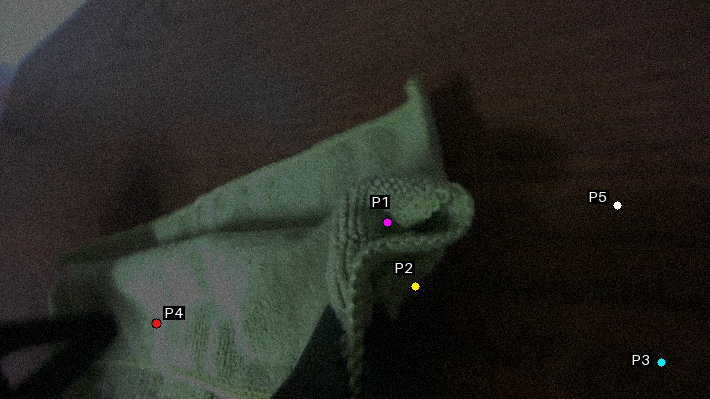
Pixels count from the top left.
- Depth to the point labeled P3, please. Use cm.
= 7.8
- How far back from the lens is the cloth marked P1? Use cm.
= 10.2
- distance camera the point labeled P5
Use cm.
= 8.9
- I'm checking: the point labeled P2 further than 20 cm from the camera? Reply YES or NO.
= NO.
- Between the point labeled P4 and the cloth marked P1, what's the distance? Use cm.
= 14.4
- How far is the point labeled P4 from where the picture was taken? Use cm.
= 17.9
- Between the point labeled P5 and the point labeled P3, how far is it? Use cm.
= 3.6
